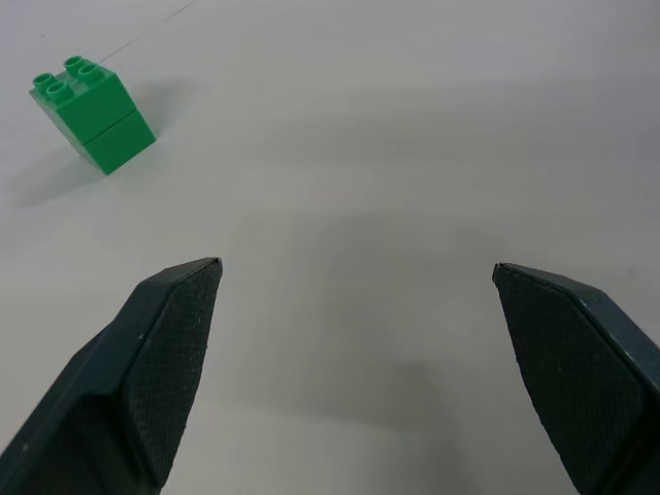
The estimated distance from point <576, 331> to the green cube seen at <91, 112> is 22.5 cm.
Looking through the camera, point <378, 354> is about 12.3 cm away.
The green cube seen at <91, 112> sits 20.1 cm from the camera.
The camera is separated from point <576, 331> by 7.0 cm.
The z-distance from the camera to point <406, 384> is 11.5 cm.
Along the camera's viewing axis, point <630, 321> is 6.6 cm out.
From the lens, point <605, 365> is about 6.3 cm away.
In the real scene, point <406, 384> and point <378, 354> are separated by 1.2 cm, point to point.
